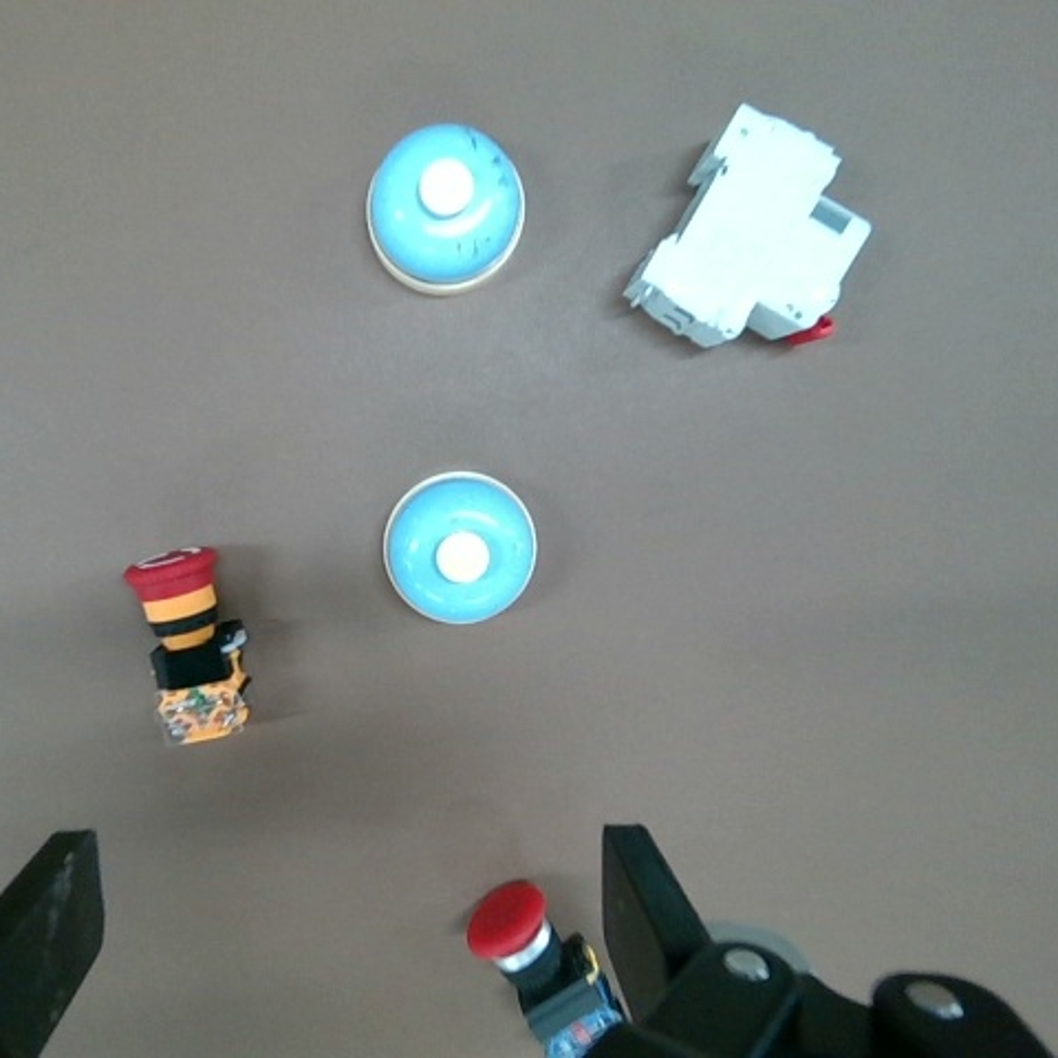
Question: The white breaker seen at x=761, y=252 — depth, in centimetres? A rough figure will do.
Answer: 32

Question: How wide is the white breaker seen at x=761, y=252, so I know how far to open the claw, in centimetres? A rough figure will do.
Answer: 6

